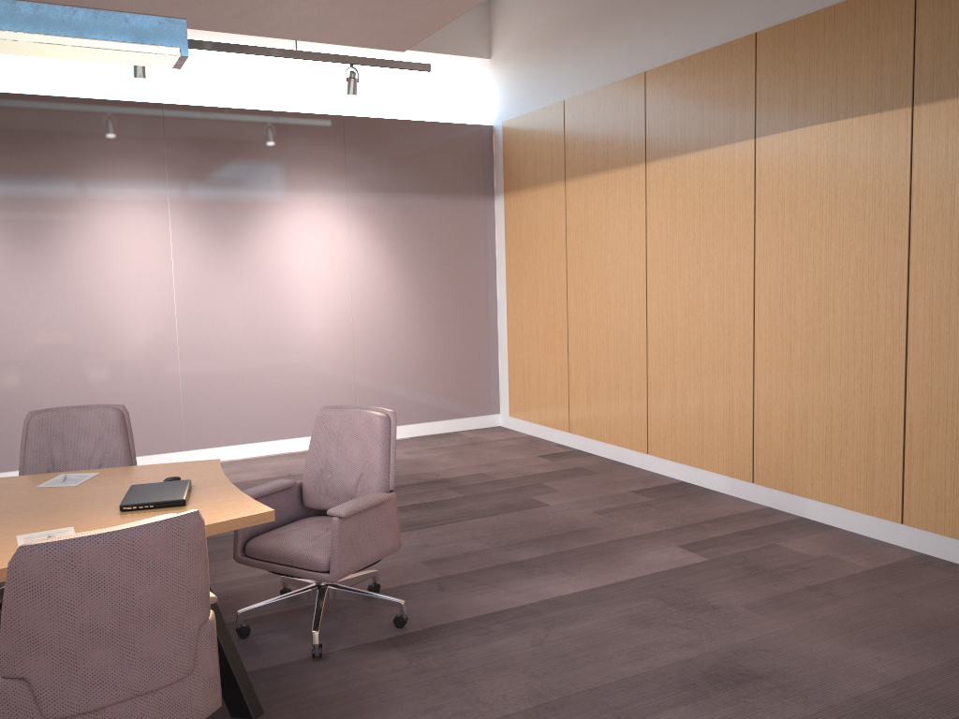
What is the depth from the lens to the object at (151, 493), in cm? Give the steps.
Edges: (123, 498), (190, 492)
Actual size across the view ≈ 25.6 cm
Size in the image = √((190 − 123)² + (498 − 492)²) = 67 px
Focal length ≈ 830 px
Depth = focal length × actual size / size in the image = 830 × 25.6 / 67 = 317.1 cm
